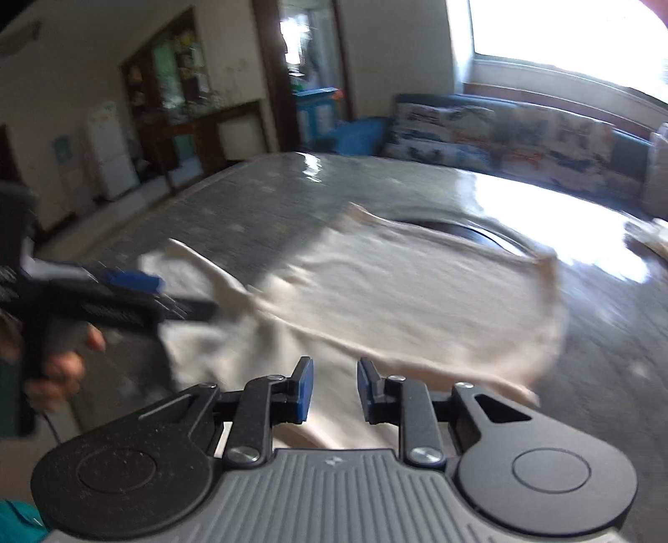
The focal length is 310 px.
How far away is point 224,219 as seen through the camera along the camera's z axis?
1.655 feet

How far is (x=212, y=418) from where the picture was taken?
78 mm

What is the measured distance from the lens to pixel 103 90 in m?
2.904

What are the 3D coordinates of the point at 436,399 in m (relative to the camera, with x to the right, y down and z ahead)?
(0.031, 0.034, 0.088)

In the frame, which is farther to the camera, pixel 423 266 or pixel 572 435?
pixel 423 266

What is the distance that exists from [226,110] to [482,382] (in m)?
2.813

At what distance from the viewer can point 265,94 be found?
91.02 inches

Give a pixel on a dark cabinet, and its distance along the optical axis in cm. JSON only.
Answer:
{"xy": [201, 125], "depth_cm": 218.4}

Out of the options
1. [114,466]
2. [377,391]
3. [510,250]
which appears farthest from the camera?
[510,250]

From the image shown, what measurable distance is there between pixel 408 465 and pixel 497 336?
8.84 inches

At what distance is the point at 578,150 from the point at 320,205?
5.142 ft

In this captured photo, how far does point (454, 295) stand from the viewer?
0.288 meters

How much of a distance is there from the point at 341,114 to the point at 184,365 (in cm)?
397.0

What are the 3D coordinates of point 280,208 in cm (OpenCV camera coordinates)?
(-8.9, -13.5, 50.2)

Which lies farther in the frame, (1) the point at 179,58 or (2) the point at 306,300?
(1) the point at 179,58

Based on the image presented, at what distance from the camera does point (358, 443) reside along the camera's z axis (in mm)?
178

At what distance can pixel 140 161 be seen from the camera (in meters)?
3.628

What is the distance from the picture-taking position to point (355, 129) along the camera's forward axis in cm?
155.0
